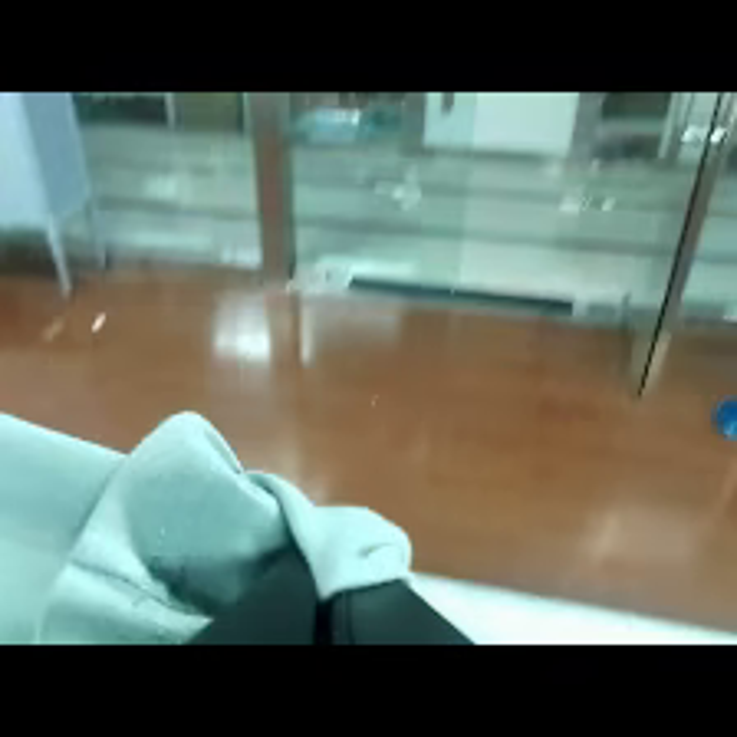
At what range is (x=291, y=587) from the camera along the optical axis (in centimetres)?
15.8
